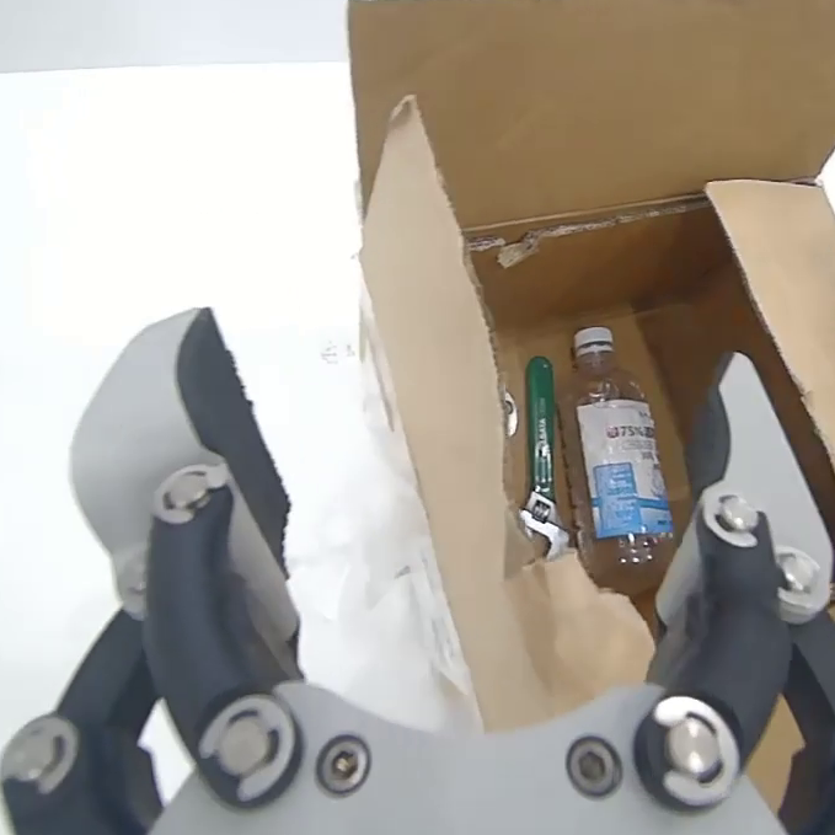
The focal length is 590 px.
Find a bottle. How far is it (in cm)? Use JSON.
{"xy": [613, 455], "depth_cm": 39.8}
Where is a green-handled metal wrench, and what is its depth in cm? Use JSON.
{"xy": [541, 519], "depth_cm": 43.0}
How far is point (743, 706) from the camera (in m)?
0.06
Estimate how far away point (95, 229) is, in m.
0.44
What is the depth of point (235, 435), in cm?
9.6
